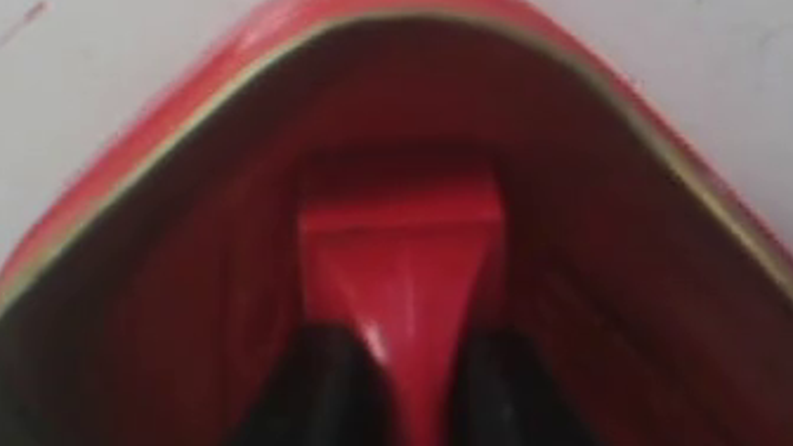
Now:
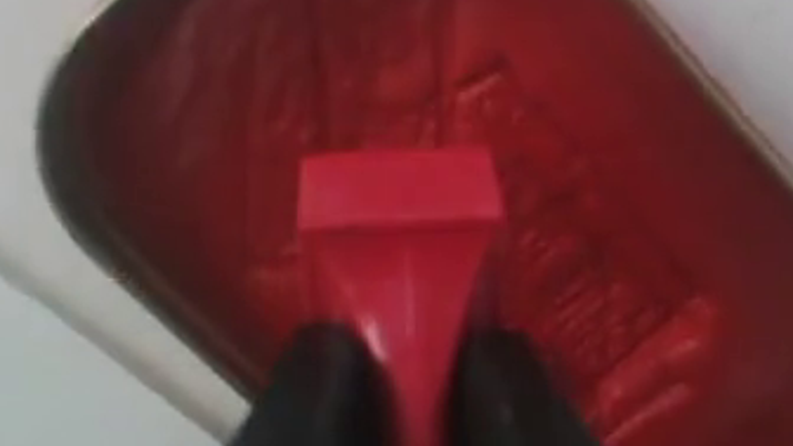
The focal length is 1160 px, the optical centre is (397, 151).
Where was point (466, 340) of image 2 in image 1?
on the gripper
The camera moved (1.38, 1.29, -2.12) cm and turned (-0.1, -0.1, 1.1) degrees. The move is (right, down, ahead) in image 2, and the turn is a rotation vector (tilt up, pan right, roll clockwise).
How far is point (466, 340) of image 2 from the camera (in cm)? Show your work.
Match in image 1: it moves with the camera, so can't triangulate
Depth: about 11.1 cm
